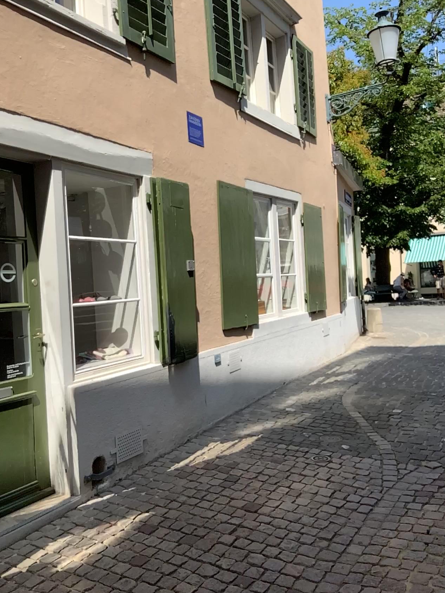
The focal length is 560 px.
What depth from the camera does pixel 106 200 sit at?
15.2 feet

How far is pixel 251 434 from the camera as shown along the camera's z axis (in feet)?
16.0

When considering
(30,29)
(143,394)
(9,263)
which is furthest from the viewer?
(143,394)

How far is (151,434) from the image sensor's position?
442 cm

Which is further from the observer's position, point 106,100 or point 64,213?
point 106,100

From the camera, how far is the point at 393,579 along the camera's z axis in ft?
8.79

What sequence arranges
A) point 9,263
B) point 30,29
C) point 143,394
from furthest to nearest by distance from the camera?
point 143,394
point 9,263
point 30,29

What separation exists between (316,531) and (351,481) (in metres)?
0.73

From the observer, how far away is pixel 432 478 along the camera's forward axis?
12.4 ft

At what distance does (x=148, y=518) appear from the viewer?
343 cm

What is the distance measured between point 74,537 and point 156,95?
3542 mm

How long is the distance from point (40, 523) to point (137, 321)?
66.6 inches

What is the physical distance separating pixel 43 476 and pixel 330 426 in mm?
2456

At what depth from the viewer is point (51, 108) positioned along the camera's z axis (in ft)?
12.0

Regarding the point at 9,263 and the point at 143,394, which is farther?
the point at 143,394

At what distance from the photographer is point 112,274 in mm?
4729

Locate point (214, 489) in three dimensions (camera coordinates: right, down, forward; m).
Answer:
(-0.05, 1.29, 3.81)

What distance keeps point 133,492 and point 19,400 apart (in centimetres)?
96

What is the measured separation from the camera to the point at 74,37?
389 centimetres

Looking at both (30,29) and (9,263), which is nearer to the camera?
(30,29)

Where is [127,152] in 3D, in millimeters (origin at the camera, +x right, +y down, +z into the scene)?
(-721, -1090, 4259)

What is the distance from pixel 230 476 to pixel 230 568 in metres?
1.17

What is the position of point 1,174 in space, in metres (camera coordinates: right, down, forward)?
(-1.54, -0.85, 3.90)
